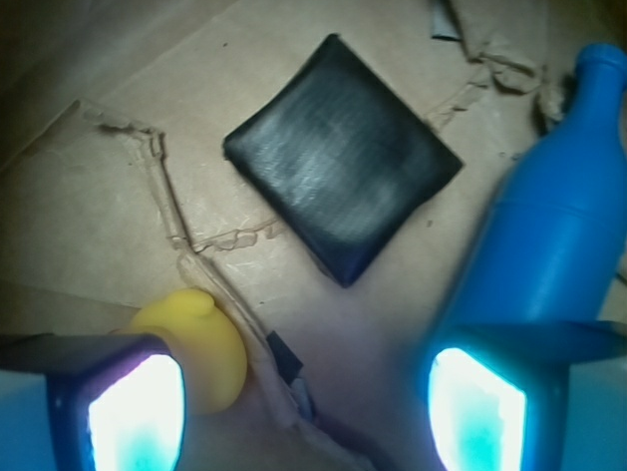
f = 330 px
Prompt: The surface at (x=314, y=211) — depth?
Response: 3.1 in.

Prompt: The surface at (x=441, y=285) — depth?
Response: 3.9 in.

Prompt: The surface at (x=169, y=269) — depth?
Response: 3.7 in.

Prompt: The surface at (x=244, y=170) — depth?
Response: 3.1 in.

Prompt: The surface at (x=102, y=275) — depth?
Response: 3.7 in.

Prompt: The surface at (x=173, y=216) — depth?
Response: 3.7 in.

